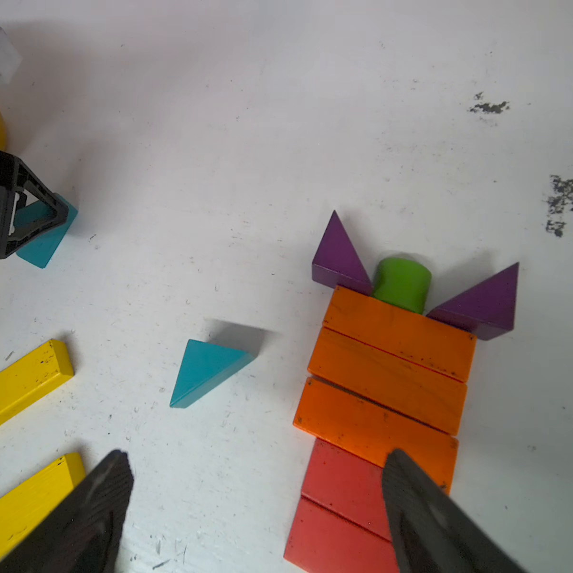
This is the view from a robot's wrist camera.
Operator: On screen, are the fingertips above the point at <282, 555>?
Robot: Yes.
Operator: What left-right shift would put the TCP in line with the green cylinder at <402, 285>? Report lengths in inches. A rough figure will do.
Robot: Something like 4in to the right.
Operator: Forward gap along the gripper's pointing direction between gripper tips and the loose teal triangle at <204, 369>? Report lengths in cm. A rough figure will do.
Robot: Roughly 10cm.
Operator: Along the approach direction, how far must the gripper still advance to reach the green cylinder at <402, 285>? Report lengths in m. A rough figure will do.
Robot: Looks like 0.13m.
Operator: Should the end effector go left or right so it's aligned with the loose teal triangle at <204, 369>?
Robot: Left!
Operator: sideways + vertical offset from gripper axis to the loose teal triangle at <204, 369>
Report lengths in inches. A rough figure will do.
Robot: Go 1in to the left and 2in down.
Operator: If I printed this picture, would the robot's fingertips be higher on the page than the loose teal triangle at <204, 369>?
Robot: No.
